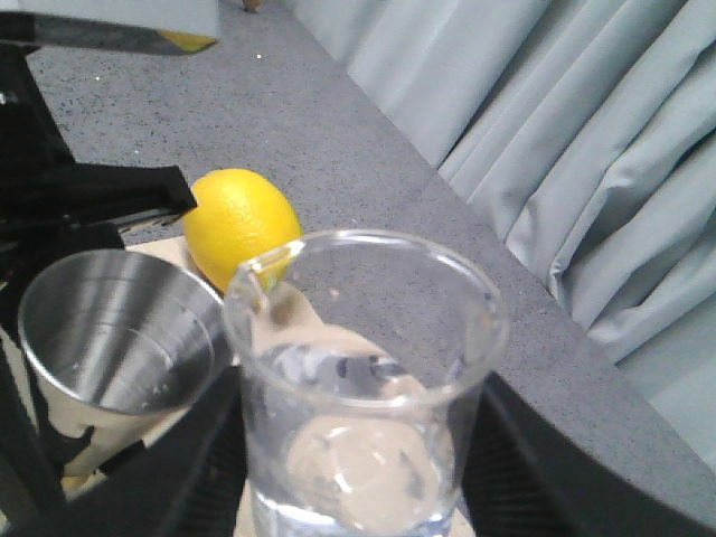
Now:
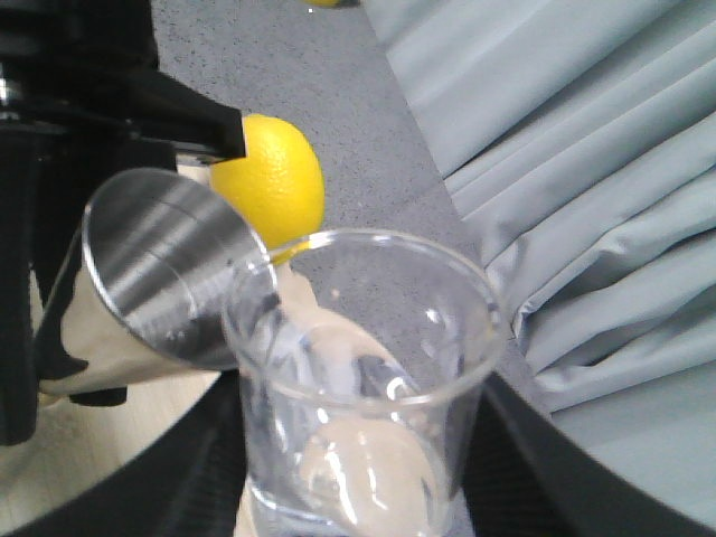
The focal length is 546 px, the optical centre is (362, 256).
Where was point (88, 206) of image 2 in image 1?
moved
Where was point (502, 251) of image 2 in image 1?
[516, 219]
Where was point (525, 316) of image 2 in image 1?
[558, 276]
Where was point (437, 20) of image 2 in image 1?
[383, 22]
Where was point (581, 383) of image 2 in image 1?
[634, 325]
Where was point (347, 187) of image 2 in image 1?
[337, 208]
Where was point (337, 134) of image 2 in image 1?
[315, 162]
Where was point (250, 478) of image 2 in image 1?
moved
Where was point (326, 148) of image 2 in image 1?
[306, 178]
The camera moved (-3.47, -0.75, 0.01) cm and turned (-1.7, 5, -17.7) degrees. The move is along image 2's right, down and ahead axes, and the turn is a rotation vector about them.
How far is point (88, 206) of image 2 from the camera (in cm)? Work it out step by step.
Match in image 1: it moved, so can't triangulate
Depth by eye ≈ 10.6 cm
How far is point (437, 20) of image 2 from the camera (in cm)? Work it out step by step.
Match in image 1: (383, 22)
Lens distortion: small
Without the rotation = (383, 22) rotated by (1.7, -5, 17.7) degrees = (409, 14)
Disparity in x = 409 - 437 = -28 px
Pixels from centre = 409 - 362 = 47 px
Depth = (focal length · move right - pixels from centre · move ahead) / disparity = (546 · (-3.47) - 47 · 0.01) / (-28) = (-1894.62 - 0.47) / (-28) = -1895.09 / (-28) = 67.7 cm
